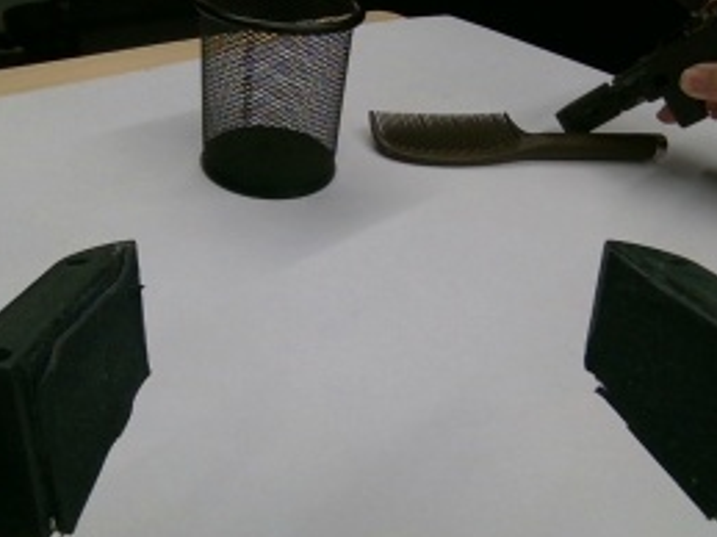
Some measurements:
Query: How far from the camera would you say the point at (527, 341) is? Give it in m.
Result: 0.284
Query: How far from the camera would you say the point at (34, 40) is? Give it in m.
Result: 1.097
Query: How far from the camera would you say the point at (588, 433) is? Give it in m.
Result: 0.245
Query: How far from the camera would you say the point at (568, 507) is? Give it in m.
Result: 0.216
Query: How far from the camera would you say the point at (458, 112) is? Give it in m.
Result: 0.488
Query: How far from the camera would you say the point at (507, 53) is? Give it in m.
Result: 0.628
